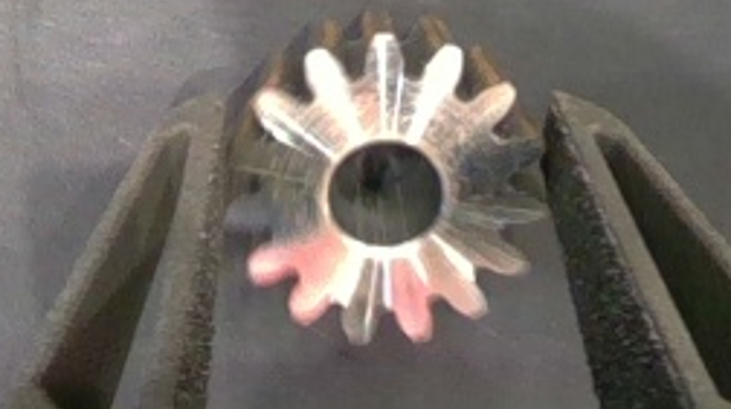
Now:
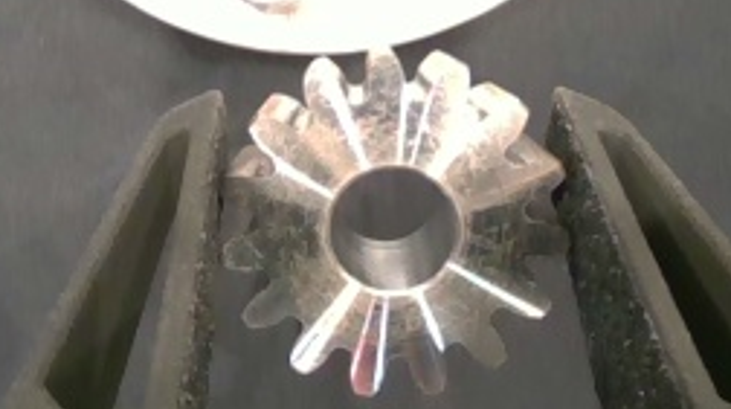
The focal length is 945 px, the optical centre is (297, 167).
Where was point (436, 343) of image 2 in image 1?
moved
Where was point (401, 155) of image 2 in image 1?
moved
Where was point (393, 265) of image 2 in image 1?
moved
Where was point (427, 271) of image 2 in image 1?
moved
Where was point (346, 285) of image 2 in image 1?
moved
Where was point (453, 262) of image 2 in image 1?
moved
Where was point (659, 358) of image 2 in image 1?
on the gripper
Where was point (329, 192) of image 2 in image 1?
moved
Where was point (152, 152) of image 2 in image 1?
on the gripper
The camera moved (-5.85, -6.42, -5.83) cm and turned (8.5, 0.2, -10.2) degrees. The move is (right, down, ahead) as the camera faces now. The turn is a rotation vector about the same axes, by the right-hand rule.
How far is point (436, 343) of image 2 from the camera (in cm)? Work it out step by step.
In image 1: it moved, so can't triangulate
Estimated depth ≈ 11.3 cm
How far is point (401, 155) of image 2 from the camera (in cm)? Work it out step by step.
In image 1: it moved, so can't triangulate
Estimated depth ≈ 10.8 cm
